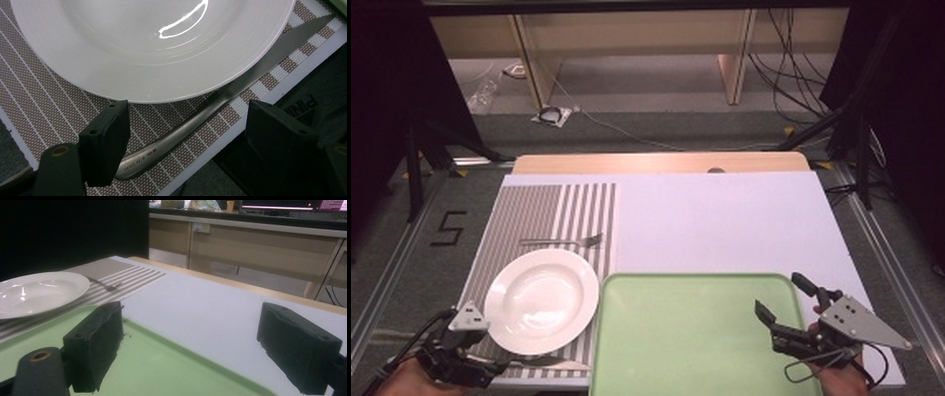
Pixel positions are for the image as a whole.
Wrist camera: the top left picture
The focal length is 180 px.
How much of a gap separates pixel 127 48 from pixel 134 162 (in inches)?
3.62

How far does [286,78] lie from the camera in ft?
0.50

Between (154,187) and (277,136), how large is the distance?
103 millimetres

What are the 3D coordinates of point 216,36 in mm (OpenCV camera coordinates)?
(33, -48, 138)

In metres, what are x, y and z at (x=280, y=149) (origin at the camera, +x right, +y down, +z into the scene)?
(0.044, 0.021, 0.073)

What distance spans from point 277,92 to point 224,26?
0.233ft

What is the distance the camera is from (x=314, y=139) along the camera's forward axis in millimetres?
64

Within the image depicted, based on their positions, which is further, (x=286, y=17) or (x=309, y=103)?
(x=309, y=103)

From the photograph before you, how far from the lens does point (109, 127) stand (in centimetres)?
7.3

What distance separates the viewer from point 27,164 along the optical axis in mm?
145

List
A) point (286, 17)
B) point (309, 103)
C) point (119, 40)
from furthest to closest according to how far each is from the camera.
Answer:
1. point (309, 103)
2. point (119, 40)
3. point (286, 17)

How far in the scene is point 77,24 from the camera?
13.9 centimetres

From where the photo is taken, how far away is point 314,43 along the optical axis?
15.4cm

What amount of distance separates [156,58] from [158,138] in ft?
0.21

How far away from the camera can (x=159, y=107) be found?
0.15 meters

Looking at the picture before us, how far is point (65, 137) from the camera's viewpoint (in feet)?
0.48

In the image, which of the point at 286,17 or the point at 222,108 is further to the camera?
the point at 222,108
